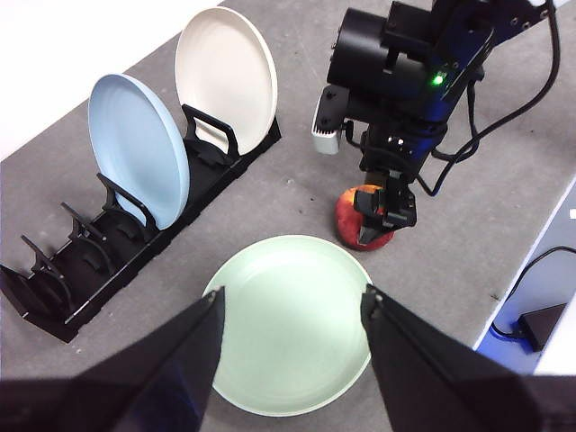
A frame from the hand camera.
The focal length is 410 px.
Estimate the camera's range to the cream plate seen at <226, 76>.
60.0 centimetres
Estimate the distance from the camera to the spot at <281, 296>.
47.9 centimetres
Depth reading at the spot at <371, 306>?
12.3 centimetres
is the spot at <381, 147> nearer to camera compared to the spot at <342, 268>
yep
Estimate the distance from the camera to the spot at <236, 150>.
58.8 centimetres
Camera-wise, the spot at <114, 311> or the spot at <246, 382>, which is closer?
the spot at <246, 382>
